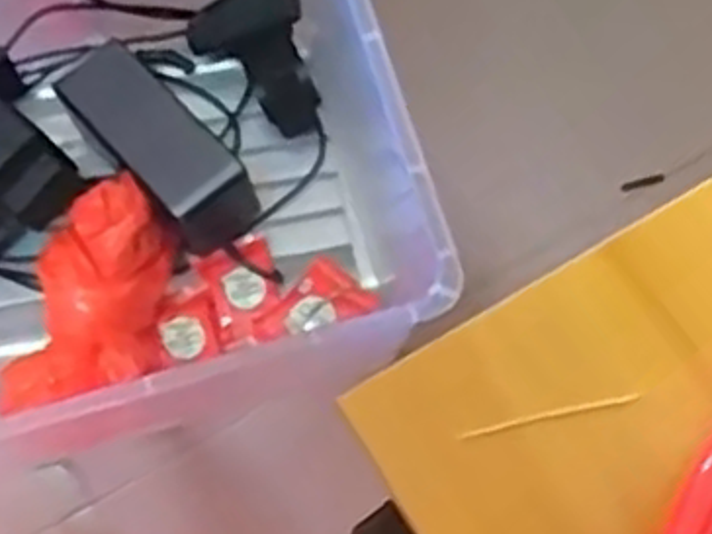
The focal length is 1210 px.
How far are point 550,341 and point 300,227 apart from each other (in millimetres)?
363

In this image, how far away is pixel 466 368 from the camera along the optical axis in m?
0.384

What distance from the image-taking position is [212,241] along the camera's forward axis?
72.2cm

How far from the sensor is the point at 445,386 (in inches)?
15.08

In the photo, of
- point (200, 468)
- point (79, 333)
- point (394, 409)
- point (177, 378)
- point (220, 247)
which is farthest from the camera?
point (200, 468)

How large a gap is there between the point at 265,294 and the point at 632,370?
0.350 meters

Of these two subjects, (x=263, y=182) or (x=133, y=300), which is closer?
(x=133, y=300)

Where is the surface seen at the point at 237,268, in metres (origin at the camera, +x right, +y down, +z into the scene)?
(-0.068, 0.001, 0.705)

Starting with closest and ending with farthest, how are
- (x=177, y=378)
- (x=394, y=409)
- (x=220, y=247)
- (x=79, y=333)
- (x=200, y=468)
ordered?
1. (x=394, y=409)
2. (x=177, y=378)
3. (x=79, y=333)
4. (x=220, y=247)
5. (x=200, y=468)

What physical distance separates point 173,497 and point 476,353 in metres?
0.584

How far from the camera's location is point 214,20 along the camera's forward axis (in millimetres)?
743

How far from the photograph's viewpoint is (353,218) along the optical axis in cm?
74.1

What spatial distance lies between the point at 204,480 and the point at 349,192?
29.4 cm

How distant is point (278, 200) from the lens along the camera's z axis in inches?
29.23

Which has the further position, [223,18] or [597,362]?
[223,18]

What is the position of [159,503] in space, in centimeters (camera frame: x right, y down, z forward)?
(-14.8, 17.9, 92.0)

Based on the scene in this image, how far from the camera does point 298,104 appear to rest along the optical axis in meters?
0.752

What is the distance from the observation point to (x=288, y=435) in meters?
0.925

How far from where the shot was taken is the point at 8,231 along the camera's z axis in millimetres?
724

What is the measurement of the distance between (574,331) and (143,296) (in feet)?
1.093

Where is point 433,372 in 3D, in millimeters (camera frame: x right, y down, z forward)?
(25, 34, 385)

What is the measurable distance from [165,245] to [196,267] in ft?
0.097

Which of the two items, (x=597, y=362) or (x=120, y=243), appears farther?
(x=120, y=243)
